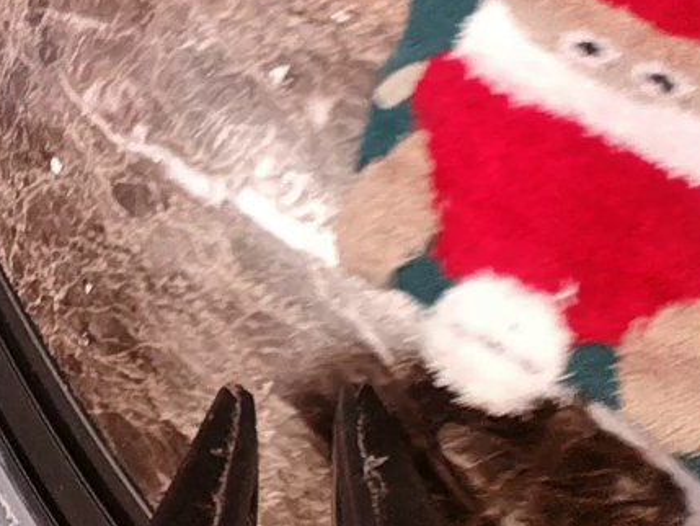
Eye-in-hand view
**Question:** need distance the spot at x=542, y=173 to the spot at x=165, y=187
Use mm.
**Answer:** 79

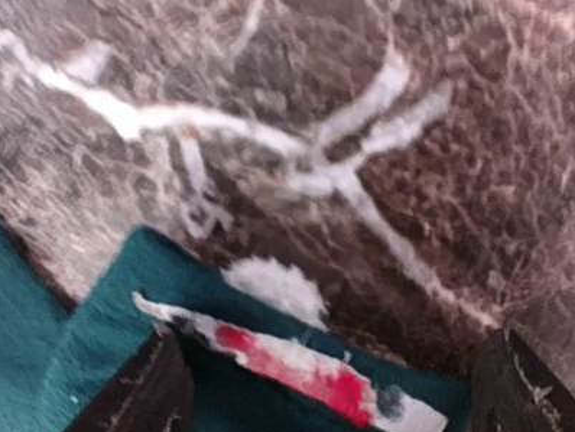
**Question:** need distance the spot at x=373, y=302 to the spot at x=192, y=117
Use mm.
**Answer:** 51

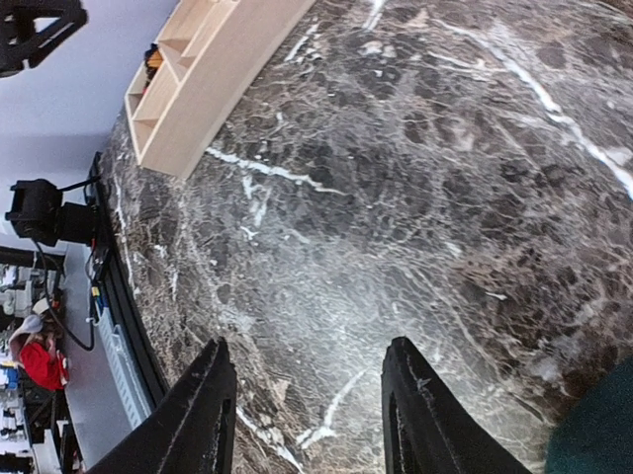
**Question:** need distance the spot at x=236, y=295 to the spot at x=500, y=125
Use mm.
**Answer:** 197

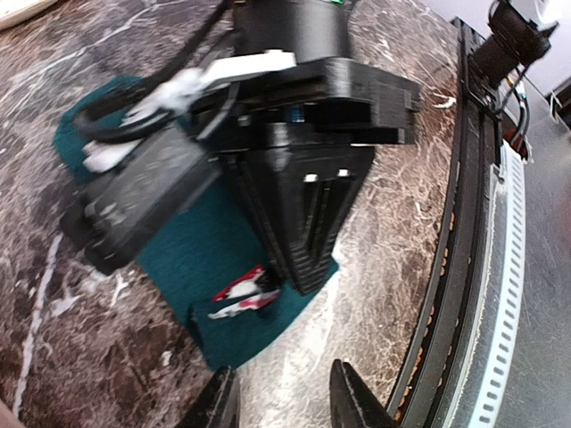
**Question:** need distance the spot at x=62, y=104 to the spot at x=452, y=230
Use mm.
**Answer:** 328

